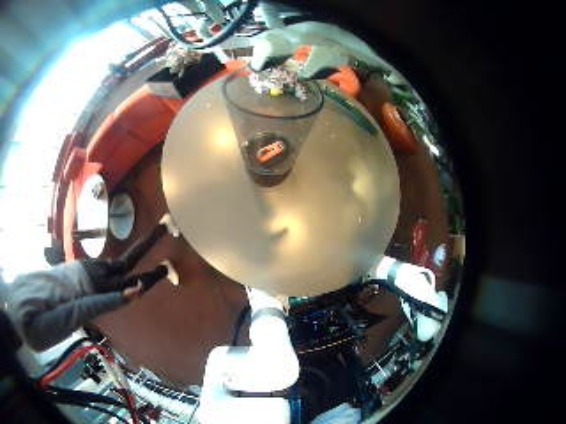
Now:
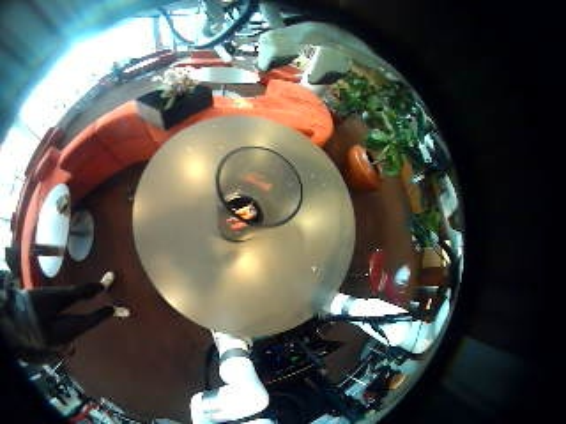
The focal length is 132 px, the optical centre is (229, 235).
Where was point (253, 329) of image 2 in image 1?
[293, 286]
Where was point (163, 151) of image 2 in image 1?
[182, 112]
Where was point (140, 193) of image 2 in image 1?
[166, 158]
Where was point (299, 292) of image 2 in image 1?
[345, 248]
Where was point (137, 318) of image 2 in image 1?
[180, 286]
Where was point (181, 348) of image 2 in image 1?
[221, 313]
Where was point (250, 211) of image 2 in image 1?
[278, 146]
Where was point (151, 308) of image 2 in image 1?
[193, 275]
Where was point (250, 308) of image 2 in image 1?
[289, 264]
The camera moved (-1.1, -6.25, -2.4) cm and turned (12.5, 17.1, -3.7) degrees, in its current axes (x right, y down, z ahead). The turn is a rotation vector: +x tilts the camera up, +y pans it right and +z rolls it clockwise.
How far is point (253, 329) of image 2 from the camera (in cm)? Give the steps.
Same point in image 1: (293, 286)
Lens distortion: too large to triangulate
Estimated depth: about 37.1 cm
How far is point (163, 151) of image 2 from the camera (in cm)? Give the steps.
Same point in image 1: (182, 112)
Lens distortion: too large to triangulate
Estimated depth: about 41.9 cm
